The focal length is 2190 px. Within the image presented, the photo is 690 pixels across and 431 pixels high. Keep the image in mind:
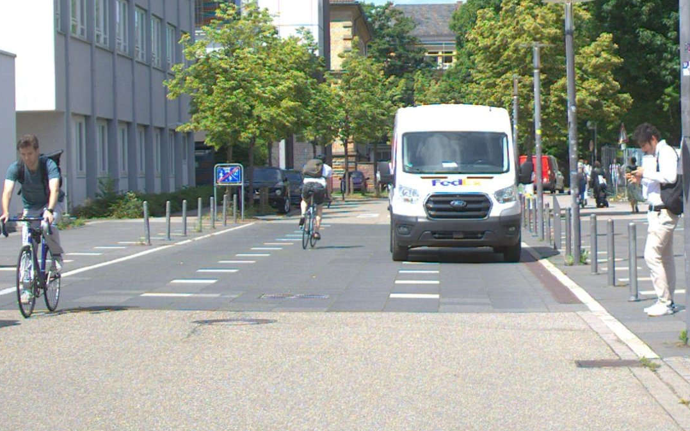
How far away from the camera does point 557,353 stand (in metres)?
16.9

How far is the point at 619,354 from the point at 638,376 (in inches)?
59.4

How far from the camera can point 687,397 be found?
13797mm

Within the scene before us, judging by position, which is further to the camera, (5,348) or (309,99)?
(309,99)

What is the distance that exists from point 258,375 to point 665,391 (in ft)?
9.19

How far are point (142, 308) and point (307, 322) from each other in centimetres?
229

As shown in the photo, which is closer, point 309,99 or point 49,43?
point 49,43

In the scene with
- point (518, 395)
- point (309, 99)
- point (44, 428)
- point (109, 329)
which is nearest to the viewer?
point (44, 428)

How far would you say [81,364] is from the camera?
1587 cm

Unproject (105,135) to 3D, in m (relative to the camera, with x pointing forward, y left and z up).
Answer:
(68.64, 7.48, 2.50)

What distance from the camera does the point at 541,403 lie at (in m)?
13.5

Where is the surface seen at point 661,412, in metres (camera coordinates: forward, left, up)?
(13.09, -1.89, -1.17)

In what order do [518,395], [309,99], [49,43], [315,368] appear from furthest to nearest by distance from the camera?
[309,99] → [49,43] → [315,368] → [518,395]

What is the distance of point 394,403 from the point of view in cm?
1346

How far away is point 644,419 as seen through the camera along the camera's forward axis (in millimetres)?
12780

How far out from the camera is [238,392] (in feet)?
46.3

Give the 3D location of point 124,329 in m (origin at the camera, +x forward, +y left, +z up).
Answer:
(18.98, 1.90, -0.97)

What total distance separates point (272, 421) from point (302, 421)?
0.17m

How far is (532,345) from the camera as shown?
17399 mm

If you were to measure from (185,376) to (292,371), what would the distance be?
2.68 feet

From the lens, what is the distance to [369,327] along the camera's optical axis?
19.4 m

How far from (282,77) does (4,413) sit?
161ft

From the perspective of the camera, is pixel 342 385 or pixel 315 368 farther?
pixel 315 368
